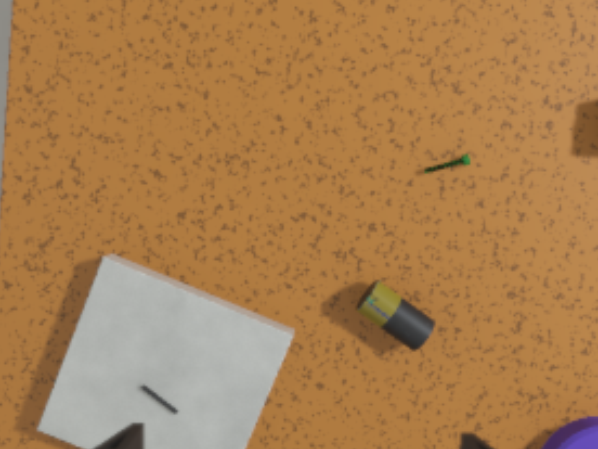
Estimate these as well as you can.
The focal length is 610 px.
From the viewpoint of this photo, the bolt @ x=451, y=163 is 42cm away.
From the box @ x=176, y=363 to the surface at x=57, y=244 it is 12cm.
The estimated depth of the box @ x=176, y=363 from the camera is 42cm.
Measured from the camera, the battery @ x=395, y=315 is 40cm away.
